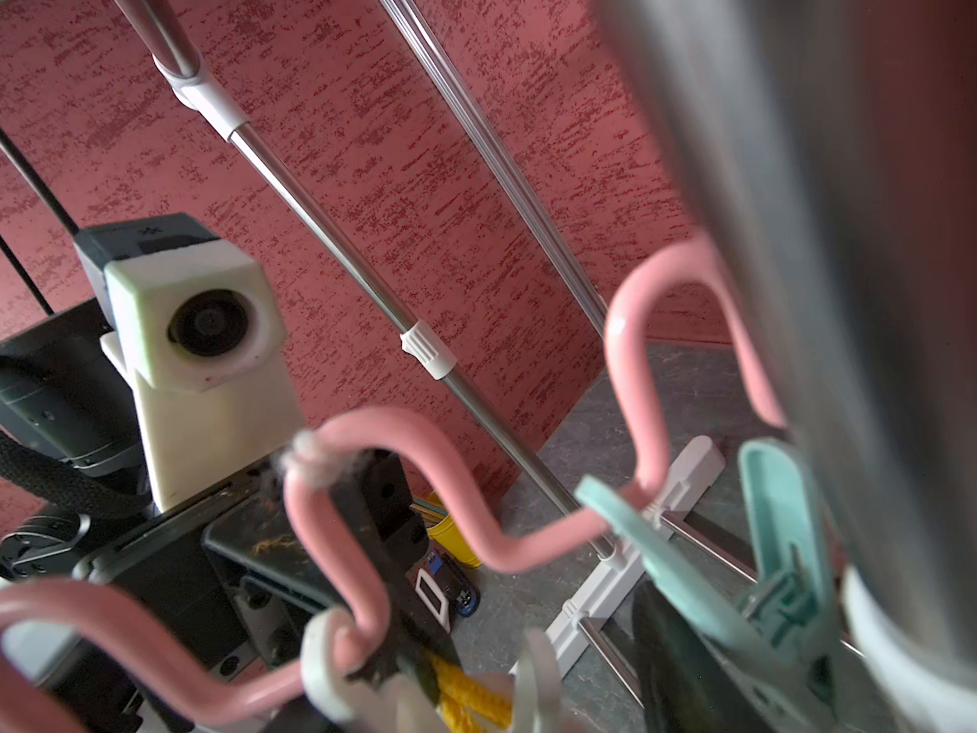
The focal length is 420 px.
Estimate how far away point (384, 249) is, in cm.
74.5
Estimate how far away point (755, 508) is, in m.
0.091
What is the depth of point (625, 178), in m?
0.646
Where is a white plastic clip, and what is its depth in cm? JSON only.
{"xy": [426, 347], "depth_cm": 38.1}
